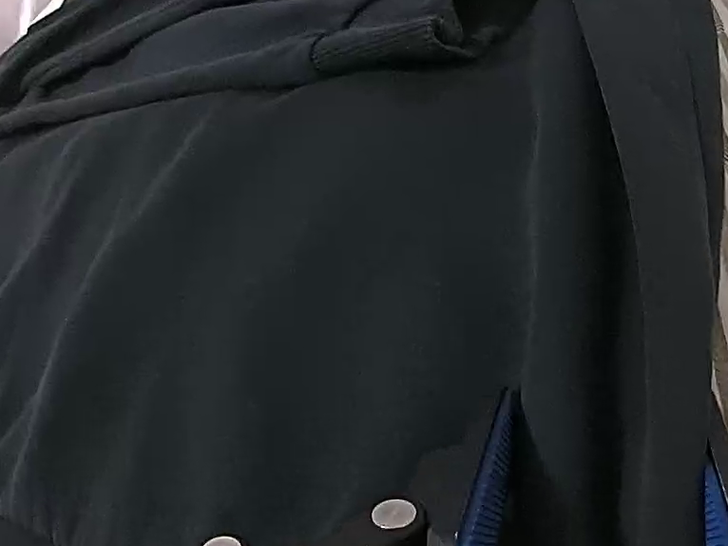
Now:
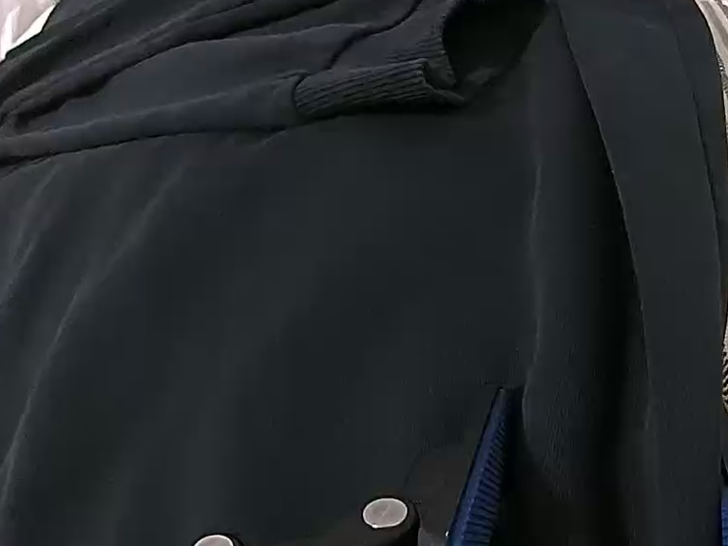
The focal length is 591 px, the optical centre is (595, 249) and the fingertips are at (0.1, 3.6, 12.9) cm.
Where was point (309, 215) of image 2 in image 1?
[325, 162]
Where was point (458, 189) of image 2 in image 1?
[464, 135]
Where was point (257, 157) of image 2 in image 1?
[274, 112]
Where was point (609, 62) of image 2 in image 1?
[610, 21]
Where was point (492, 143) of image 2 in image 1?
[497, 95]
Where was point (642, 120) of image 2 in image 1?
[637, 70]
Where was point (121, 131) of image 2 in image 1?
[144, 94]
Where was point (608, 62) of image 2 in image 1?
[609, 21]
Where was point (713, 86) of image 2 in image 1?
[709, 44]
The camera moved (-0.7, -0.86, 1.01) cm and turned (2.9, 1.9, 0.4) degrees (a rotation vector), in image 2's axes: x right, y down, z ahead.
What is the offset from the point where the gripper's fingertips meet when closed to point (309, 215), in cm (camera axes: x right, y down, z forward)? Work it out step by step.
Same point in image 1: (325, 162)
Lens distortion: too large to triangulate
Estimated depth ≈ 15.2 cm
Right of the camera ≈ -8.0 cm
Down from the camera ≈ -1.0 cm
From the fingertips = (right, down, depth) - fingertips = (-8.0, -1.0, 15.2) - (0.1, 3.6, 12.9) = (-8.1, -4.6, 2.3) cm
Between the fingers? no
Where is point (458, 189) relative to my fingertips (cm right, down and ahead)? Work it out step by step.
Same point in image 1: (464, 135)
Lens distortion: too large to triangulate
Estimated depth ≈ 15.8 cm
Right of the camera = (x - centre x) · depth / focal length = (458 - 595) · 15.8 / 591 = -3.7 cm
Down from the camera = (y - centre y) · depth / focal length = (189 - 249) · 15.8 / 591 = -1.6 cm
From the fingertips = (right, down, depth) - fingertips = (-3.7, -1.6, 15.8) - (0.1, 3.6, 12.9) = (-3.8, -5.2, 2.9) cm
Between the fingers? no
